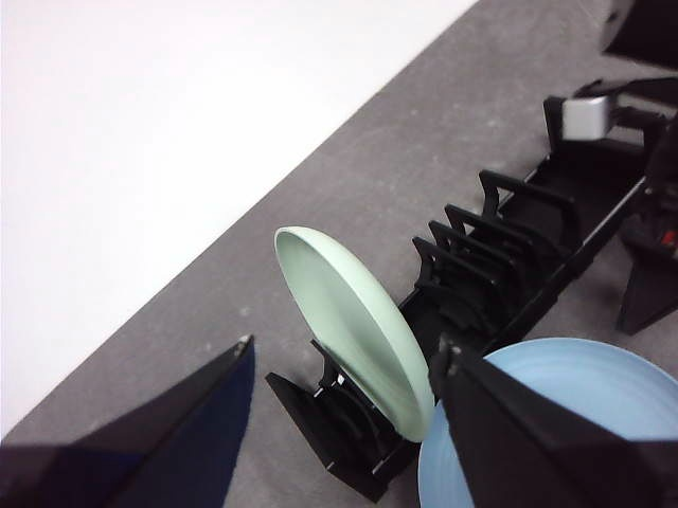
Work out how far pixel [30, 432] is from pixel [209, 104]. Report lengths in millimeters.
~557 mm
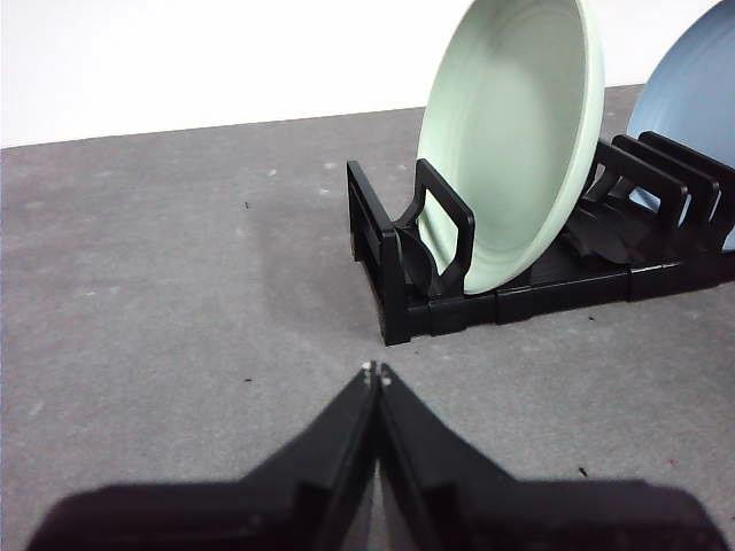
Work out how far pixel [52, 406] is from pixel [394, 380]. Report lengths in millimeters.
~257 mm
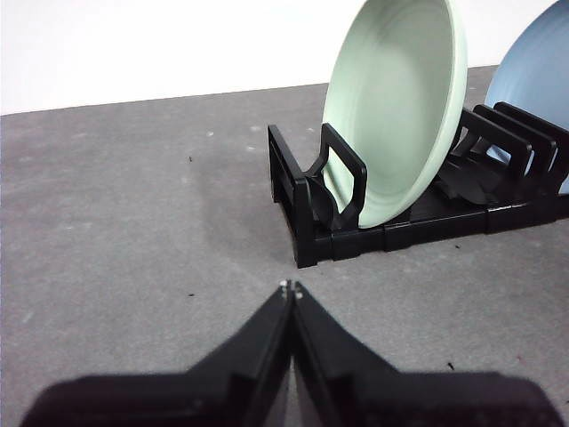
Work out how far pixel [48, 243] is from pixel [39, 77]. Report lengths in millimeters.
~450 mm
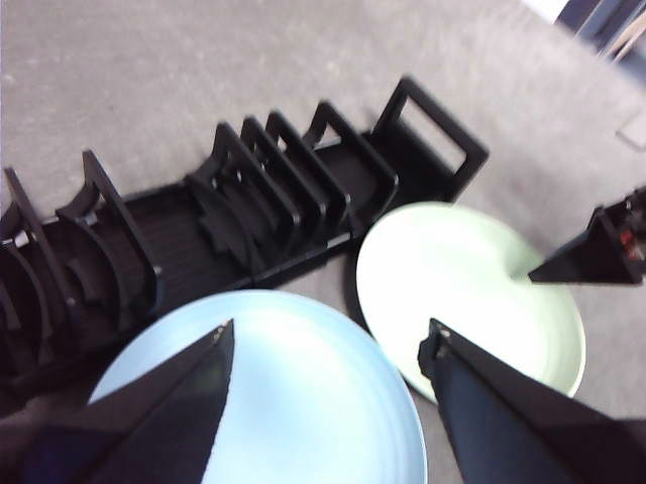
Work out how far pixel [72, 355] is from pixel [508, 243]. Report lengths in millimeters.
~389 mm
